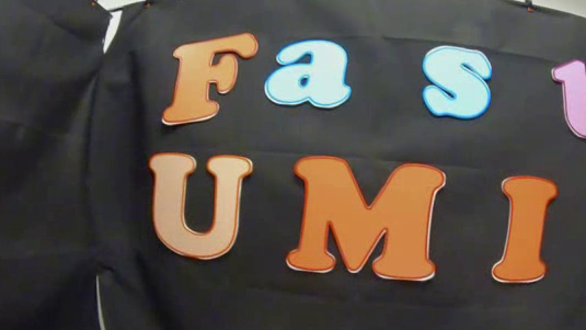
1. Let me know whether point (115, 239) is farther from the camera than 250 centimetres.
no
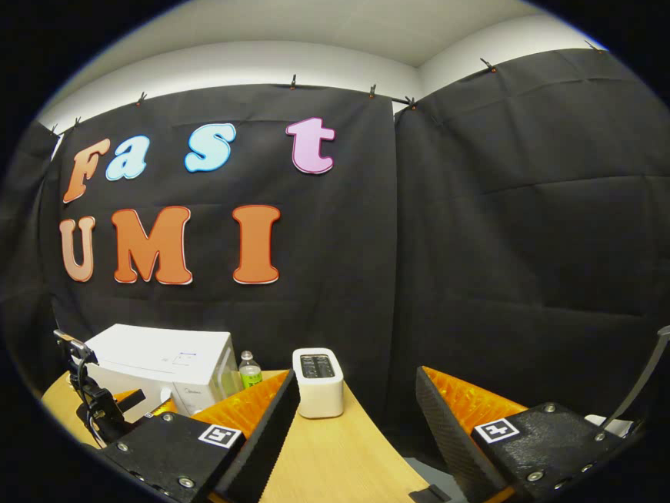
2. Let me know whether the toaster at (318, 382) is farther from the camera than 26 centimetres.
yes
